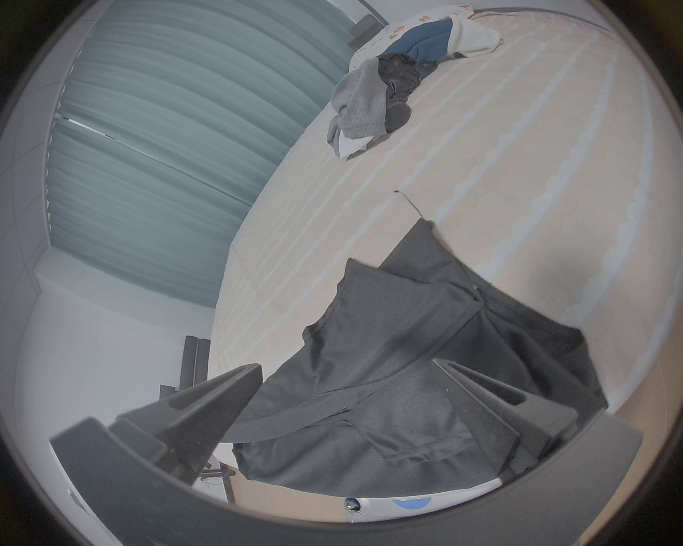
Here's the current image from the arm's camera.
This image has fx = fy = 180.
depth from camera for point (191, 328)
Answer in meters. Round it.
Point (191, 328) sits about 1.87 meters away.
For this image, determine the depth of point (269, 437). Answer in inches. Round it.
Roughly 9 inches.
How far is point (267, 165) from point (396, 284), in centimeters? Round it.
Estimated: 155 centimeters.
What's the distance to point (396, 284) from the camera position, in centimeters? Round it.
Roughly 19 centimeters from the viewpoint.
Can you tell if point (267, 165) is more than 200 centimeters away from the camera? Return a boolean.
false
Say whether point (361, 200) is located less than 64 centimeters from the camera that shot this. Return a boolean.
true
